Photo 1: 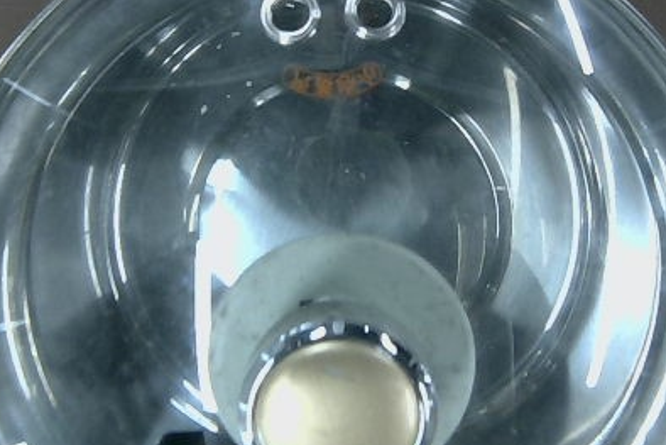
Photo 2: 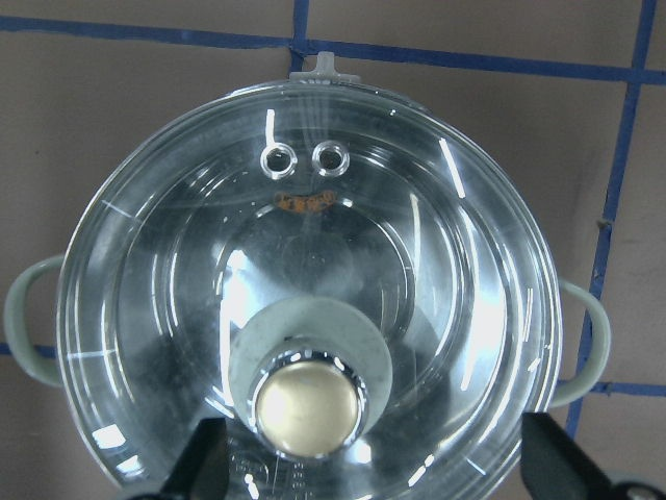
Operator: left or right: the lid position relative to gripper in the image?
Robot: left
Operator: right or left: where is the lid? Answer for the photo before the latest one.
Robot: left
